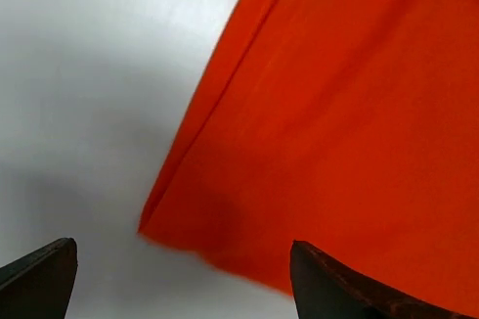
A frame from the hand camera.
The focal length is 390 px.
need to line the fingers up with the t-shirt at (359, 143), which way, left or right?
Right
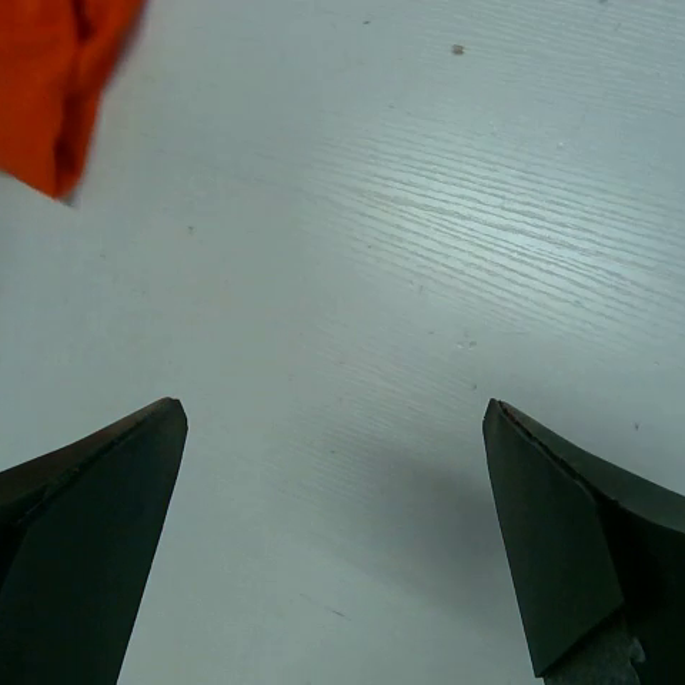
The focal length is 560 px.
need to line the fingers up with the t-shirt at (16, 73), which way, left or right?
Left
